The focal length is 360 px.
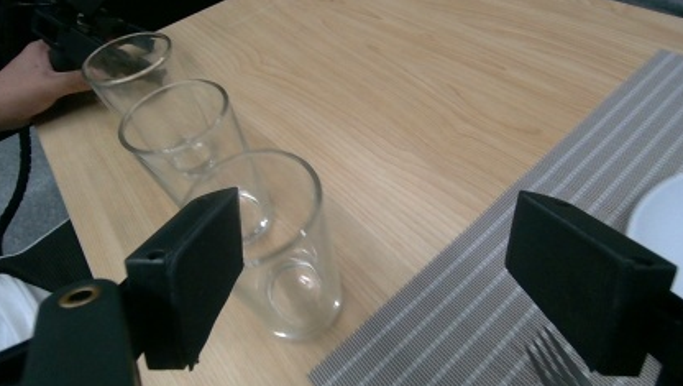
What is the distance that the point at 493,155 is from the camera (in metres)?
0.296

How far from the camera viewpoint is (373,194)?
285 mm

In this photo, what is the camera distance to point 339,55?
41.3cm

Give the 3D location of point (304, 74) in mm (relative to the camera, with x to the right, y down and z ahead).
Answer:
(-41, -132, 398)

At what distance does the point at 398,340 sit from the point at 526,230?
0.148m

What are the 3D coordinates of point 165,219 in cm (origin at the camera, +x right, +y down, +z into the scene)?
(-14.6, 2.2, 29.4)

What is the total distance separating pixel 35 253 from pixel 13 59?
21.6 cm

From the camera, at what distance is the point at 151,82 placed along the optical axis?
241mm

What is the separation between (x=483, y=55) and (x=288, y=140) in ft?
0.759

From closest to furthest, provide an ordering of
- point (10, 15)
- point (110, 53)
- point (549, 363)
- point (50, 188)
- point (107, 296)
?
point (107, 296) < point (549, 363) < point (110, 53) < point (10, 15) < point (50, 188)

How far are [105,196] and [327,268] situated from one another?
24.9 cm

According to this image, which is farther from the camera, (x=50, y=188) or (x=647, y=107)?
(x=50, y=188)

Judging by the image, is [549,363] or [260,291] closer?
[260,291]

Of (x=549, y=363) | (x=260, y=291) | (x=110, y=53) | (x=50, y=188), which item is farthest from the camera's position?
(x=50, y=188)

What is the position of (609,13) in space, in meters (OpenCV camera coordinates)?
(0.305, -0.204, 0.405)

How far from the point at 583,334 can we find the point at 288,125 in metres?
0.307

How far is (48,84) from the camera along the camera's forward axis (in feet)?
1.203

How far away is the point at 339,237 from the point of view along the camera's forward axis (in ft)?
0.867

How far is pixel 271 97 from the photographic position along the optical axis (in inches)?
14.88

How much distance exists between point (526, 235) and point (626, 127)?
0.290m

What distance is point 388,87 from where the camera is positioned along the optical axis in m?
0.366

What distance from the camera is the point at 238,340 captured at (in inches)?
8.90

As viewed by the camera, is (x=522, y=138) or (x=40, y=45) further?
(x=40, y=45)
